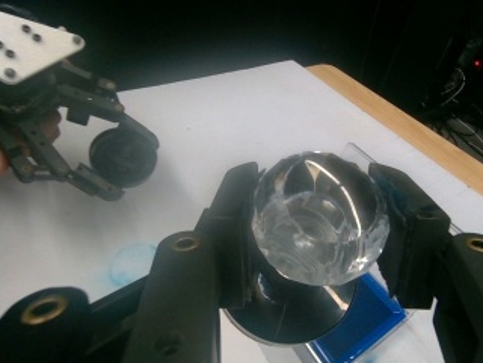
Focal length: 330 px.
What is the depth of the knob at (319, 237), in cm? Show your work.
True size ~ 3.5 cm
Edge pixels: (319, 153), (319, 285)
Size in pixels = 285 - 153 = 132 px
Depth = focal length * true size / size in pixels = 330 * 3.5 / 132 = 8.8 cm
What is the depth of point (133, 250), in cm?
29.9
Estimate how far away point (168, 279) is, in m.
0.060
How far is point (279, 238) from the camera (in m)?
0.084
